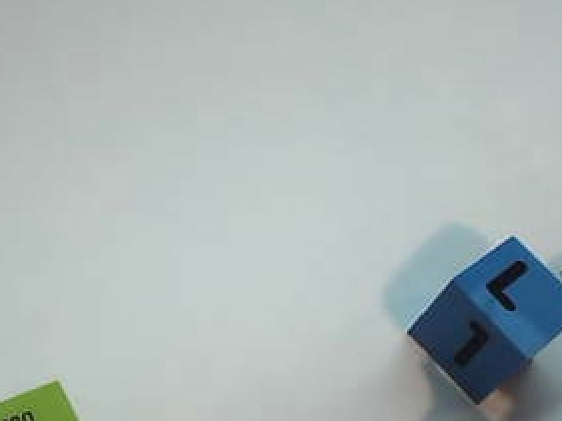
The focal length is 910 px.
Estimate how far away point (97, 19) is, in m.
0.524
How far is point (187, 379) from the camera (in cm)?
41.6
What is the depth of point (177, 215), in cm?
46.5
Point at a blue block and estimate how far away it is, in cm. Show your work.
Pixel: (502, 307)
Opposite edges: (439, 366), (546, 269)
Span in the image = √((546 - 439)² + (366 - 269)²) = 144 px
True span ≈ 7.0 cm
Depth = focal length × true span / span in the image = 910 × 7.0 / 144 = 44.2 cm
